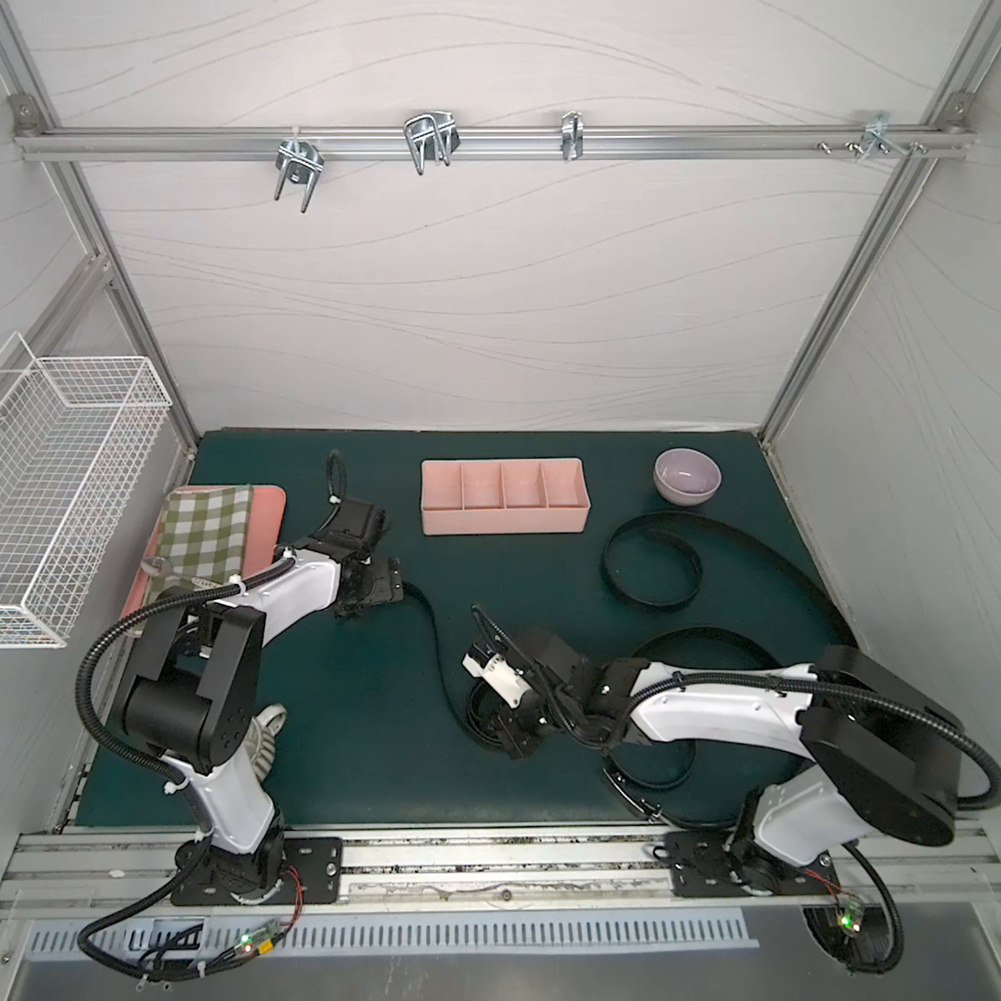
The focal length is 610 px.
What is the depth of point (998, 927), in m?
0.72
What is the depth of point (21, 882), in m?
0.76
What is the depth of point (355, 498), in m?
0.79
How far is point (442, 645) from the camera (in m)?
0.96
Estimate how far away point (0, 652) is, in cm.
74.5
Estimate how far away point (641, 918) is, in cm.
72.2
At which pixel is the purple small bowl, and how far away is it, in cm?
(690, 475), 113.5 cm
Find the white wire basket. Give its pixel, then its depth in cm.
(5, 523), 70.1 cm
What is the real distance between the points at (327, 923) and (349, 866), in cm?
6.2
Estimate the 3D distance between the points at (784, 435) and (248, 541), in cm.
106.5
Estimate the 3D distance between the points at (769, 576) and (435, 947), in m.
0.74
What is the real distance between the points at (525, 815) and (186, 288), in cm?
95.4
